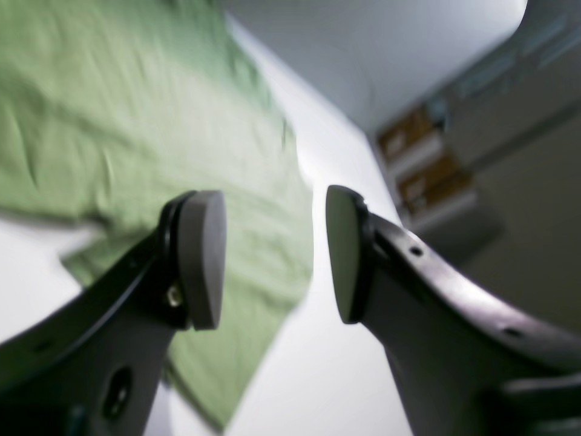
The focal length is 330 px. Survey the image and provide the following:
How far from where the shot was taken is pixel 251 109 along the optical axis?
18.12 inches

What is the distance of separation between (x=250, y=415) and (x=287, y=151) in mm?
347

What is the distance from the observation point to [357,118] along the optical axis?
35.13 inches

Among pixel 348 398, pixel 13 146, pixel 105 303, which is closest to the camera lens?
pixel 105 303

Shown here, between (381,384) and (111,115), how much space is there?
0.385 meters

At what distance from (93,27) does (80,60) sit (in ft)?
0.191

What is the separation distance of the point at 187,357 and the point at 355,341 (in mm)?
223

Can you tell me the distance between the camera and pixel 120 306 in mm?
66

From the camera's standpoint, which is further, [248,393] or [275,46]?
[275,46]

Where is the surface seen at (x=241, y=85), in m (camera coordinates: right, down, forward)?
(-0.071, -0.189, 0.472)

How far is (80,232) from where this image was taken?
19.5 cm

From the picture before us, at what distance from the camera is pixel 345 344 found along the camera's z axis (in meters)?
0.360

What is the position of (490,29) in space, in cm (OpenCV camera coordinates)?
(43.3, -40.9, 74.0)

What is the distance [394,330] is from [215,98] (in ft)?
1.250

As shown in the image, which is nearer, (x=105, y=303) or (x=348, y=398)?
(x=105, y=303)

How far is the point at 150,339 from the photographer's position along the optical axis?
3.19 inches

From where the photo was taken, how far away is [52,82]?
0.749ft

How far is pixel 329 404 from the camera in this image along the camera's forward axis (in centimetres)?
29.5

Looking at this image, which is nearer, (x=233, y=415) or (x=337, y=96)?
(x=233, y=415)

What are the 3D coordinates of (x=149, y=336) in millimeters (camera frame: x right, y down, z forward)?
(-35, 29, 80)

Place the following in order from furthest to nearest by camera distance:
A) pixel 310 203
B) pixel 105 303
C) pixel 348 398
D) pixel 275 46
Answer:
pixel 275 46, pixel 310 203, pixel 348 398, pixel 105 303

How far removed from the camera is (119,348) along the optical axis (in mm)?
67

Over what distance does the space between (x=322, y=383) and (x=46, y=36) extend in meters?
0.368
